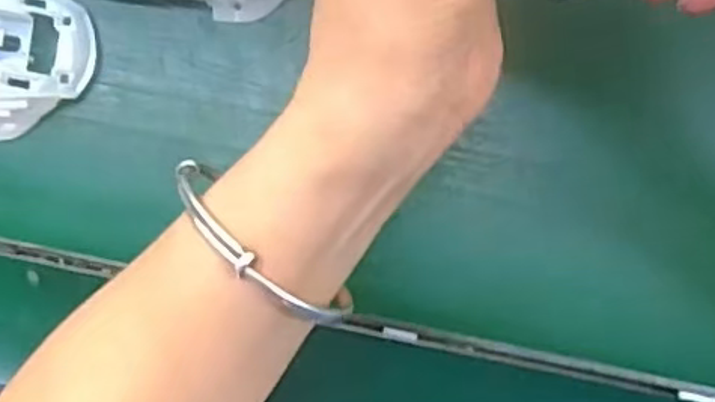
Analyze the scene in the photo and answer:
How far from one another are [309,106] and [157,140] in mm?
127

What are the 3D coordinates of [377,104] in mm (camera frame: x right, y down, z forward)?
(5, -24, 215)

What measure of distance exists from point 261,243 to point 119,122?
0.129 m

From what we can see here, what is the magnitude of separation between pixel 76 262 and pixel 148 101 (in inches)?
2.88

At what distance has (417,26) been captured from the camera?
0.206 meters

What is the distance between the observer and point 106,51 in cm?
33.8

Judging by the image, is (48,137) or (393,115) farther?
(48,137)

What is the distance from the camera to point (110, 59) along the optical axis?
33.8 centimetres

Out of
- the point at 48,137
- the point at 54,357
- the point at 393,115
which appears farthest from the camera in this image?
the point at 48,137

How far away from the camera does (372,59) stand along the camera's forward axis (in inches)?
8.36

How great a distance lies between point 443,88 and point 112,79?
17.0cm

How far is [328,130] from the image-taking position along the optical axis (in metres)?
0.223

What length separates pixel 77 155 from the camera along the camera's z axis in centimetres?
33.6

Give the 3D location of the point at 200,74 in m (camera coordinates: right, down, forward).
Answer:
(-0.063, -0.051, 0.336)

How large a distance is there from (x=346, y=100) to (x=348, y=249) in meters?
0.052

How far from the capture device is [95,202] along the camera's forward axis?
0.338 m

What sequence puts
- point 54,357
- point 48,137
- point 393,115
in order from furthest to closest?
point 48,137 → point 54,357 → point 393,115

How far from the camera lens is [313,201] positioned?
0.757 ft

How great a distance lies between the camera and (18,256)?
0.337 metres

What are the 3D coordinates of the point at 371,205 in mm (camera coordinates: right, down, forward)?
(3, 1, 241)

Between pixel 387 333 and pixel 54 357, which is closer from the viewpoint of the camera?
pixel 54 357

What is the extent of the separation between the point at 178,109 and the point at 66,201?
2.35 inches
